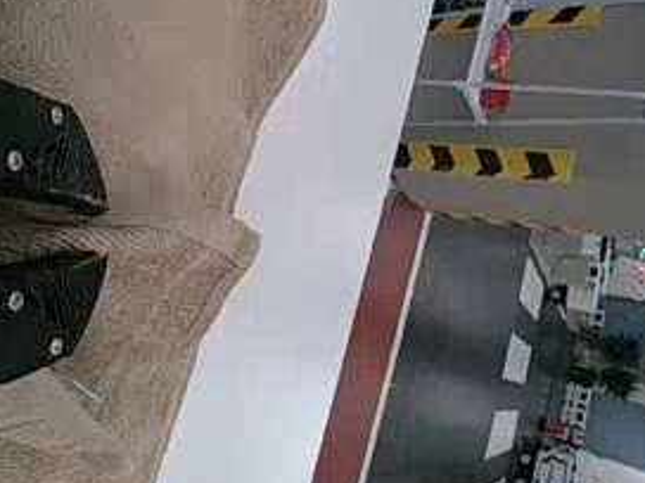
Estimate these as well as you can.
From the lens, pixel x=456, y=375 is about 14.2 feet away.
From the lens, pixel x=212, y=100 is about 0.9 feet away.
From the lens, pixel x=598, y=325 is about 43.8 feet away.
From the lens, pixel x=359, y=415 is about 9.2 feet away.
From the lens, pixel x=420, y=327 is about 11.1 feet away.
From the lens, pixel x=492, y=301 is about 16.4 feet away.
